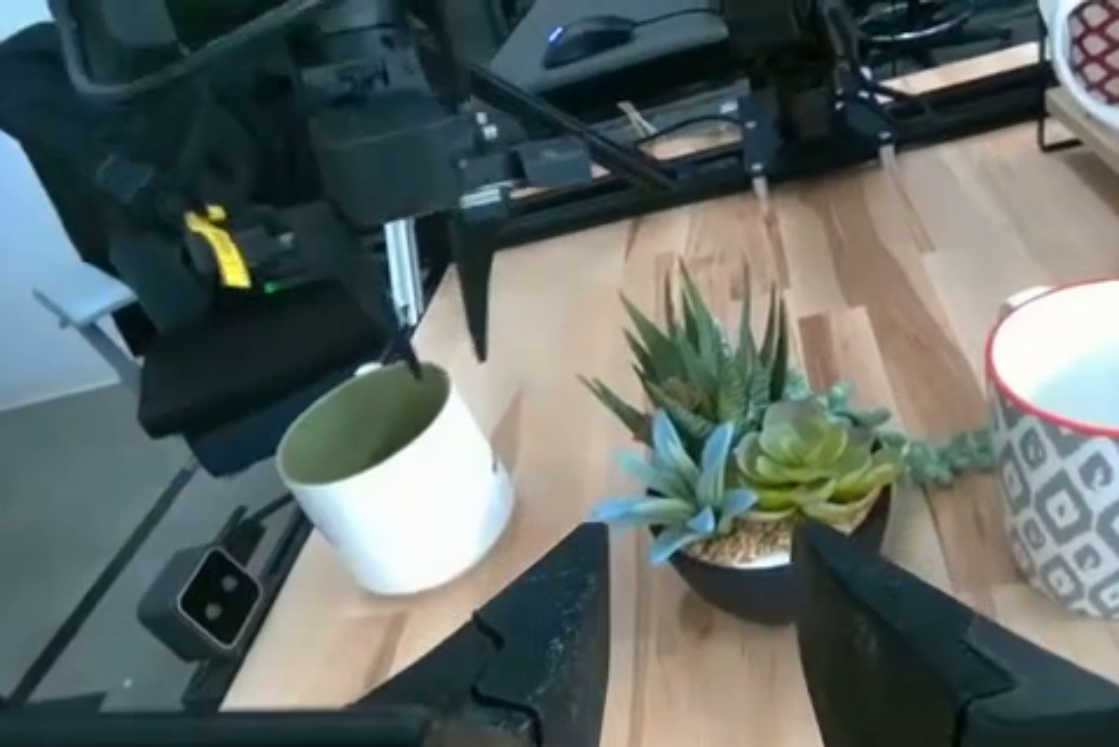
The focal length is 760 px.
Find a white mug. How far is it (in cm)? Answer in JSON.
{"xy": [389, 467], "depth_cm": 34.9}
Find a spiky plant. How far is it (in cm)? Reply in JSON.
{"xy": [710, 378], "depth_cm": 30.8}
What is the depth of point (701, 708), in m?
0.309
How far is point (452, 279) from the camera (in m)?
0.711
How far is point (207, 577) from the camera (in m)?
0.393
